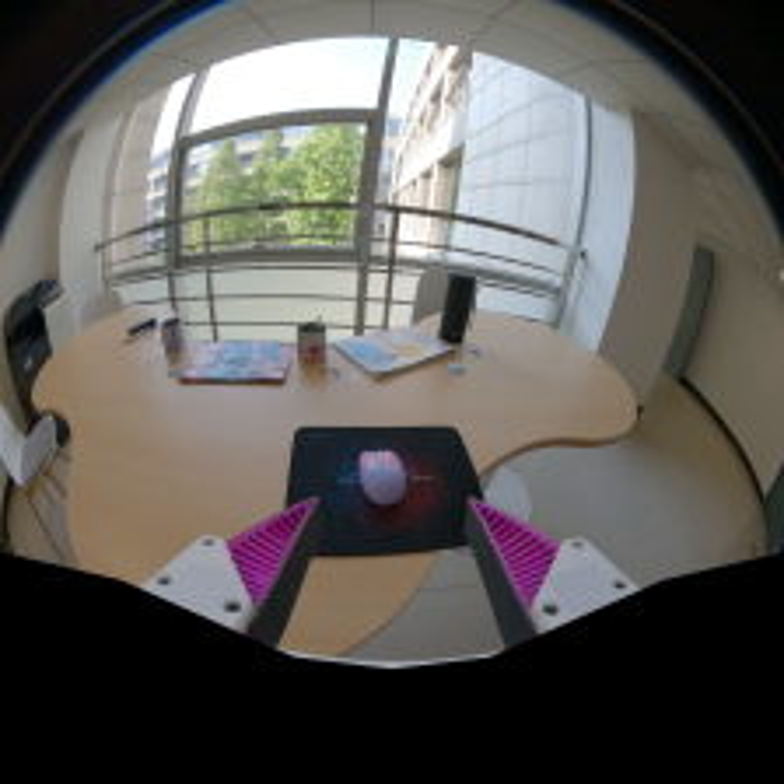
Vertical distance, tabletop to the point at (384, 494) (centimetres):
2.6
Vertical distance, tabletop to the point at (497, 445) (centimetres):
0.0
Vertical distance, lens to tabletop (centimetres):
36.7
